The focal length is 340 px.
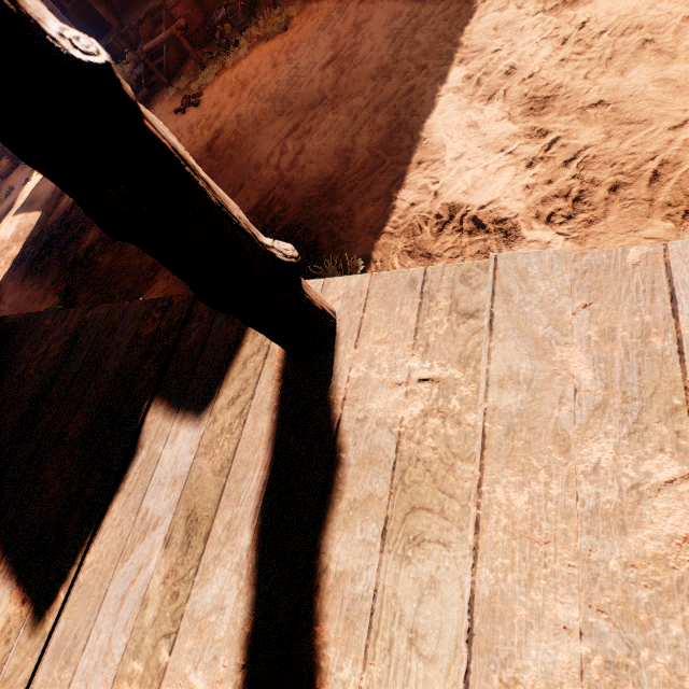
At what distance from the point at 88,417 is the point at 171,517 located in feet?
3.67

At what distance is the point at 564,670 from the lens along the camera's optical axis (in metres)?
0.78

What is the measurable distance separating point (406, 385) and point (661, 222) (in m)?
1.96

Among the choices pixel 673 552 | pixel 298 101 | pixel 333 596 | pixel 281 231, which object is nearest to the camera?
pixel 673 552

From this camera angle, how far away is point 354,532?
1.12m

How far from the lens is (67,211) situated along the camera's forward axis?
8469 millimetres

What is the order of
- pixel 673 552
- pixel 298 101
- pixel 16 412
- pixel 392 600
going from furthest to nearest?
pixel 298 101 > pixel 16 412 > pixel 392 600 > pixel 673 552

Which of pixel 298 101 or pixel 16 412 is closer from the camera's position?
pixel 16 412

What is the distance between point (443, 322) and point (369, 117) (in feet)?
11.9

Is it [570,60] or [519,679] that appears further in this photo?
[570,60]

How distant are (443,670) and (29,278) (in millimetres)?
10067

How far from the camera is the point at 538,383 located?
41.4 inches

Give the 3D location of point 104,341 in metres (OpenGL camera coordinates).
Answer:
(-1.73, 0.02, -2.49)

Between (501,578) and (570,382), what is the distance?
0.57 meters

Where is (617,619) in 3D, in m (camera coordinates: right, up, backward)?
(0.62, -0.62, -0.78)

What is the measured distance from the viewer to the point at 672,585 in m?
0.77

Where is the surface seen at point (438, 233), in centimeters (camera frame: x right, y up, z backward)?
(75, 89, -274)

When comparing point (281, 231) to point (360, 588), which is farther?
point (281, 231)

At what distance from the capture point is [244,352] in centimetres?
174

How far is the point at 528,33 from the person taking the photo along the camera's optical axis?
10.6 ft

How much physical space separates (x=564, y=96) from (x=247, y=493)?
11.8ft

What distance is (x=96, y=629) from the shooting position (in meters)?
1.45

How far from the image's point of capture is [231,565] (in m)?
1.27
